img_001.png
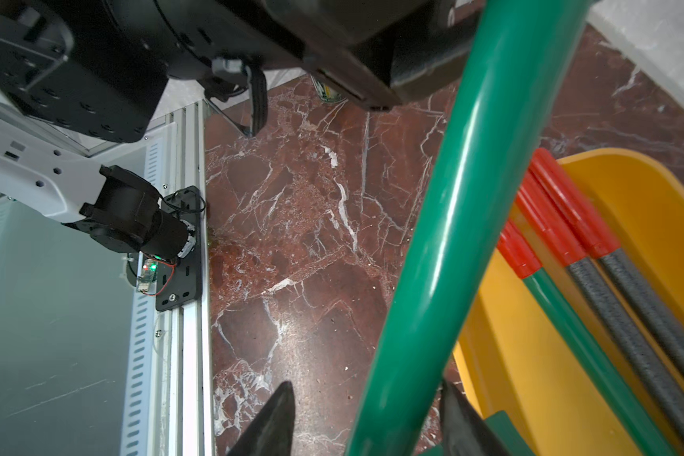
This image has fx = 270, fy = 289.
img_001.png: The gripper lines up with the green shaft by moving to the right.
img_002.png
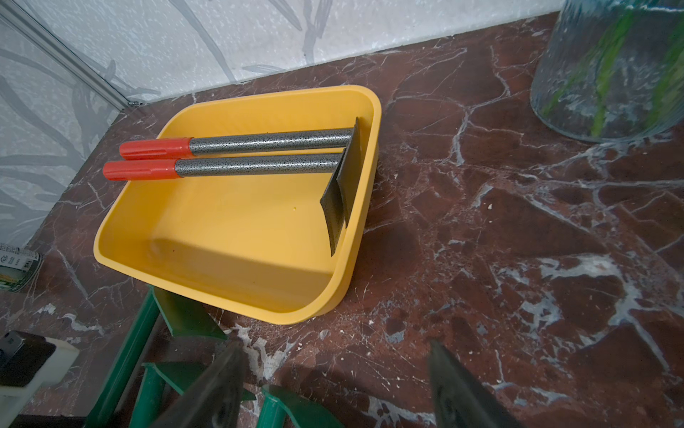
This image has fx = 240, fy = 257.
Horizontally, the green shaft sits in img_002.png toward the left.
